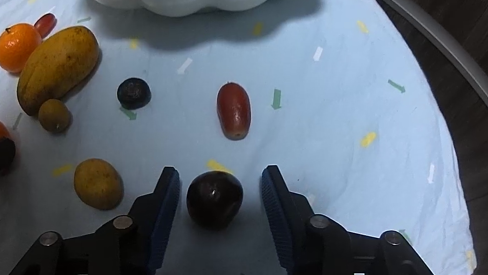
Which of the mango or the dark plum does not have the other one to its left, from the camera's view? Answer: the mango
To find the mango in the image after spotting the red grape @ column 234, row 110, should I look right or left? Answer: left
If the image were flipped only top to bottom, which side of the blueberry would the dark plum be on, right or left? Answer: right
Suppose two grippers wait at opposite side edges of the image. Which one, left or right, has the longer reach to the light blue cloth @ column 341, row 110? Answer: left
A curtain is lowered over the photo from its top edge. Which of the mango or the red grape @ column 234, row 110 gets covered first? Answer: the mango
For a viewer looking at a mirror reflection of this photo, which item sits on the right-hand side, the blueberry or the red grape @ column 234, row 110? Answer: the blueberry
